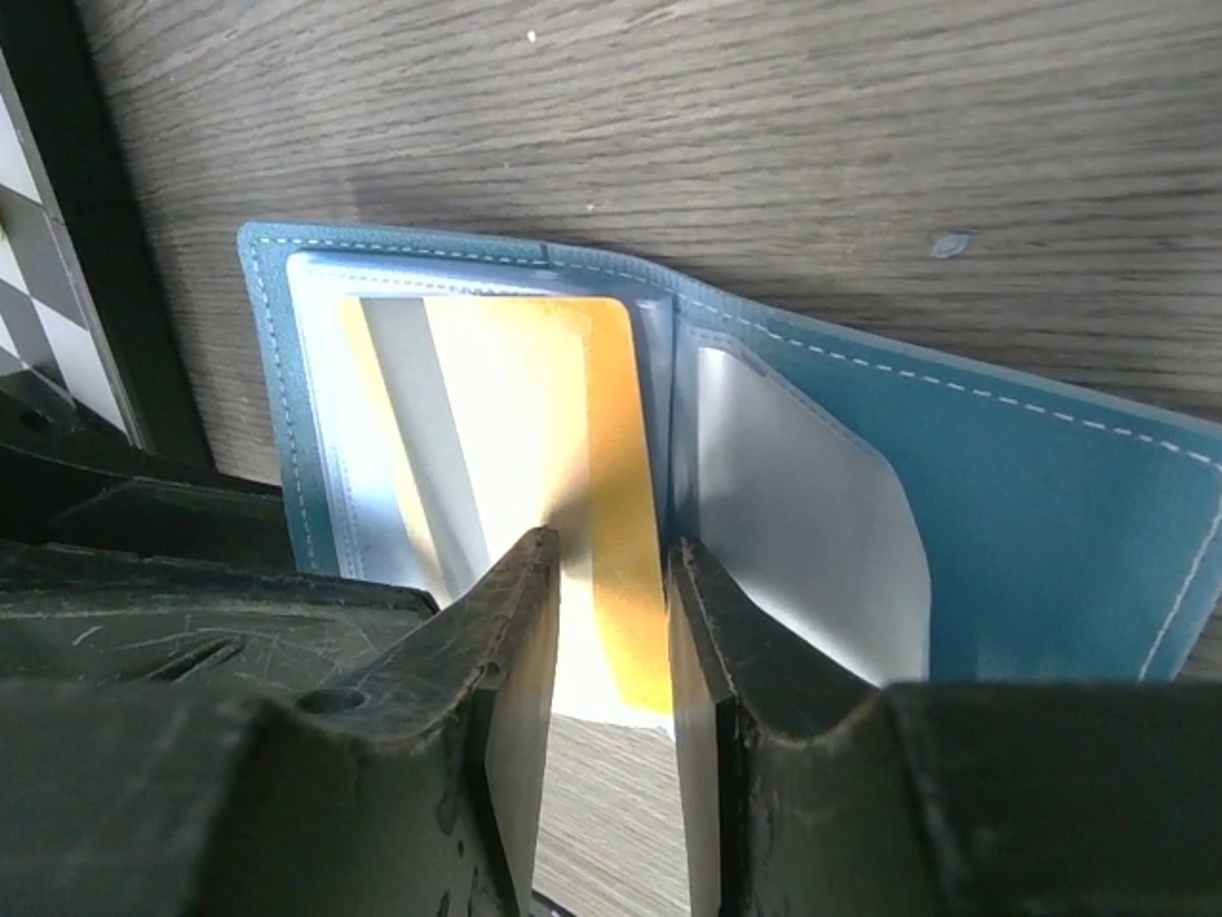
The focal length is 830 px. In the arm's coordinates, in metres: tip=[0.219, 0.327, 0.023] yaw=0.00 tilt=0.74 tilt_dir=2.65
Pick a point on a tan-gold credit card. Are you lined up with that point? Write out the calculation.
Tan-gold credit card: at (550, 419)
Where the gripper would land if it went straight down: (612, 554)
Offset right in the image ≈ -0.011 m
Offset up in the image ≈ 0.025 m
Image right, in the arm's axes = (cos(yaw), sin(yaw)) = (cos(0.00), sin(0.00)) = (1.000, 0.000)
Image up, in the arm's axes = (-sin(yaw), cos(yaw)) = (0.000, 1.000)
Move = offset right × image right + offset up × image up = -0.011 × (1.000, 0.000) + 0.025 × (0.000, 1.000) = (-0.011, 0.025) m
Goal = tip + move = (0.219, 0.327) + (-0.011, 0.025) = (0.208, 0.352) m
Length of the move = √((-0.011)² + 0.025²) = 0.027 m
Lined up (within 0.02 m)? 0.027 ≥ 0.02, so no
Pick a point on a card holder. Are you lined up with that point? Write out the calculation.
Card holder: at (1037, 497)
Where the gripper would land if it went straight down: (612, 554)
Offset right in the image ≈ 0.063 m
Offset up in the image ≈ 0.035 m
Image right, in the arm's axes = (cos(yaw), sin(yaw)) = (cos(0.00), sin(0.00)) = (1.000, 0.000)
Image up, in the arm's axes = (-sin(yaw), cos(yaw)) = (0.000, 1.000)
Move = offset right × image right + offset up × image up = 0.063 × (1.000, 0.000) + 0.035 × (0.000, 1.000) = (0.063, 0.035) m
Goal = tip + move = (0.219, 0.327) + (0.063, 0.035) = (0.282, 0.362) m
Length of the move = √(0.063² + 0.035²) = 0.072 m
Lined up (within 0.02 m)? 0.072 ≥ 0.02, so no
